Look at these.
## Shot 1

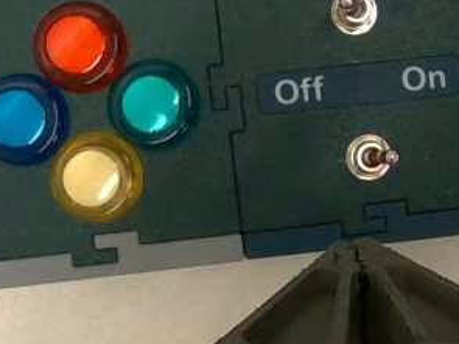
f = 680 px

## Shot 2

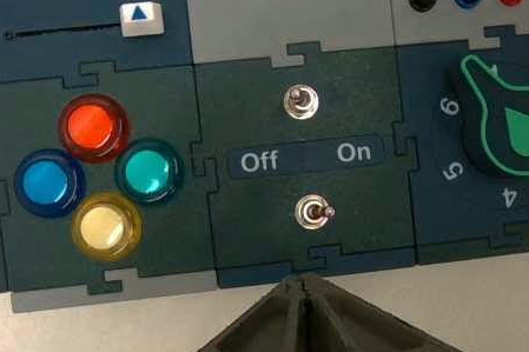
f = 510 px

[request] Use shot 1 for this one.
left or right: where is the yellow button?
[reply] Left.
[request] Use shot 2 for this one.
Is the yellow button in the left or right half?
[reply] Left.
